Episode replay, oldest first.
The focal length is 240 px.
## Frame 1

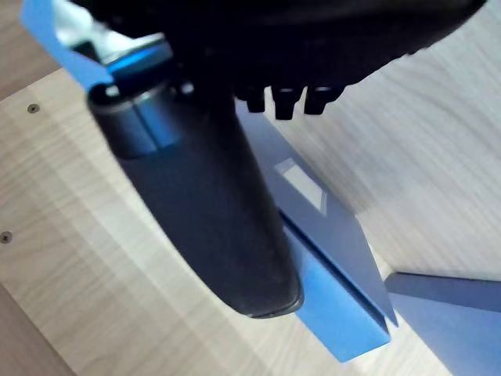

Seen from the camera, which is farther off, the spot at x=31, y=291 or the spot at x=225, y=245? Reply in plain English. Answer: It's the spot at x=31, y=291.
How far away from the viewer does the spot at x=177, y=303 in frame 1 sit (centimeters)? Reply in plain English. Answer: It's 28.9 cm away.
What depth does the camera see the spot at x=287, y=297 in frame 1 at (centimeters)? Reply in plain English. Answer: 10.1 cm, roughly.
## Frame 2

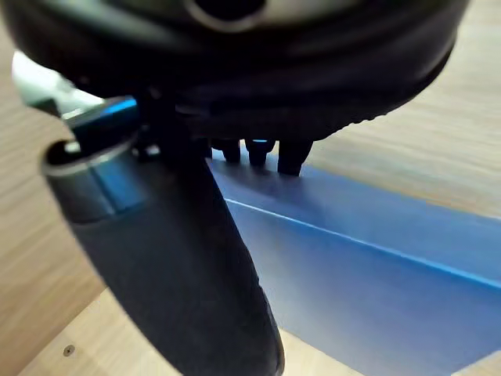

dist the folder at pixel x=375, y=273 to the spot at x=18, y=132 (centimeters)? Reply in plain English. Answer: I'd say 30.1 cm.
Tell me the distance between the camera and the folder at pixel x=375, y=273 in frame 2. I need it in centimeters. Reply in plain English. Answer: Around 11.5 cm.
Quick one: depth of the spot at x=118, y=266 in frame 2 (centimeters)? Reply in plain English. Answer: Approximately 5.2 cm.
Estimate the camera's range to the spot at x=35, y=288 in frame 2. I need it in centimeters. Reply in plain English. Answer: The spot at x=35, y=288 in frame 2 sits about 26.8 cm away.
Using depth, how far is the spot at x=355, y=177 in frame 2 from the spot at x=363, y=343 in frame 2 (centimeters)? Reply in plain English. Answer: About 13.5 cm.
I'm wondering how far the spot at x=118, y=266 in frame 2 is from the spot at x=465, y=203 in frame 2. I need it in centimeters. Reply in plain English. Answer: ~21.4 cm
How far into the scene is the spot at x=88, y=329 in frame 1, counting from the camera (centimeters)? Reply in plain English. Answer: Somewhere near 26.9 cm.
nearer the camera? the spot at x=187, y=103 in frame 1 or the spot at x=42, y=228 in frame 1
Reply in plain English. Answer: That would be the spot at x=187, y=103 in frame 1.
